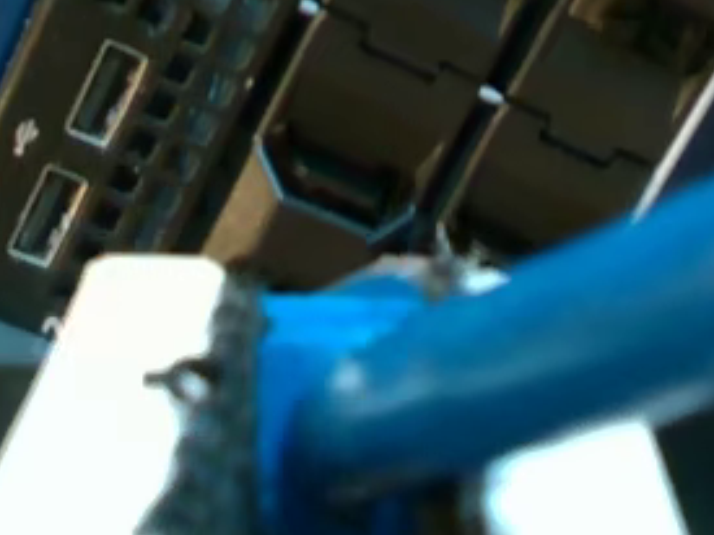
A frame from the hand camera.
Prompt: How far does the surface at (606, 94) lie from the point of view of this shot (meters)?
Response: Around 0.22 m.

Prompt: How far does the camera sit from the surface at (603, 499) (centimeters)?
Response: About 8 cm from the camera.

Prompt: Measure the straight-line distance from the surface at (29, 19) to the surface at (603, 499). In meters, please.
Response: It's about 0.15 m.

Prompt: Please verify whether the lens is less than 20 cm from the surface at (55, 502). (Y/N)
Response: Y

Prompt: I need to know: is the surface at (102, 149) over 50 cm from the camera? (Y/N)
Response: N

